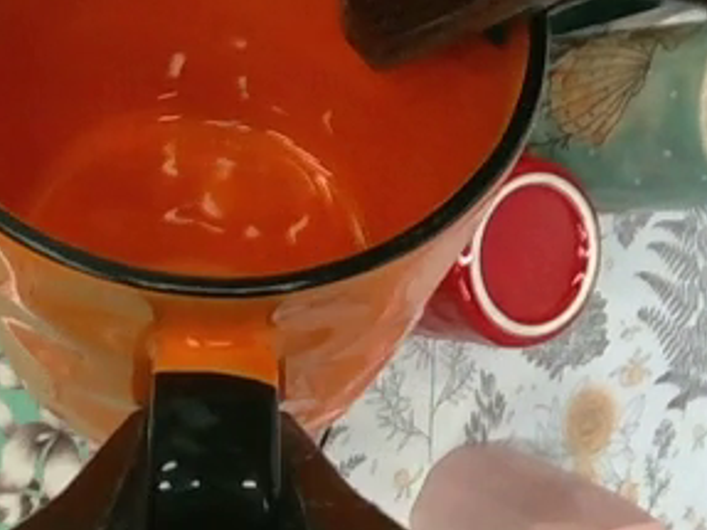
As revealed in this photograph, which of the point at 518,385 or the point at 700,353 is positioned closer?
the point at 518,385

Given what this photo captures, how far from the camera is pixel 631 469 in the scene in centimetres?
58.8

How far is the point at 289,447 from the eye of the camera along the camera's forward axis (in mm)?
120

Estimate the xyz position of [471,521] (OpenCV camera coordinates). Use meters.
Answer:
(0.056, 0.124, 0.472)

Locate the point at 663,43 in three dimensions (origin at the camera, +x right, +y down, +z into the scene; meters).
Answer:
(0.126, -0.091, 0.421)

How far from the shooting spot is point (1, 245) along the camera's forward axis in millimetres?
112

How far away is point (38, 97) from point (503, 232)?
273mm

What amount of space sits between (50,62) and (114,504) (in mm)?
97

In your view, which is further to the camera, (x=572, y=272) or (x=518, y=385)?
(x=518, y=385)

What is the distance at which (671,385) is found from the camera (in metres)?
0.601

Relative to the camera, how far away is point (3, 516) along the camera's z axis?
0.389 m

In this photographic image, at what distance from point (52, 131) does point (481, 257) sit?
10.15 inches

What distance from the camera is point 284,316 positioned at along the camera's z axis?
0.116 metres

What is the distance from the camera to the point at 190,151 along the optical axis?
7.54 inches

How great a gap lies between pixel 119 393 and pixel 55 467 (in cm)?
29.3

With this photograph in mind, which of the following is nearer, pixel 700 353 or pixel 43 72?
pixel 43 72

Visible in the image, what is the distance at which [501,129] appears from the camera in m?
0.131

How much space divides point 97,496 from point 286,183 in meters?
0.101

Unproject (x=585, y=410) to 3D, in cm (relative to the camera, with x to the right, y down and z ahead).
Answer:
(12.9, 8.3, 56.6)

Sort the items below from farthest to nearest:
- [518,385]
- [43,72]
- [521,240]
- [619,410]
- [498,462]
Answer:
[619,410] → [518,385] → [498,462] → [521,240] → [43,72]

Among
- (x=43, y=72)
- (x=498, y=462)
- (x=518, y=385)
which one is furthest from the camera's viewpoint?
(x=518, y=385)

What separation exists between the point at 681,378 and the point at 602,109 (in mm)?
236

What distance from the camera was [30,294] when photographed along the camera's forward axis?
11.8cm
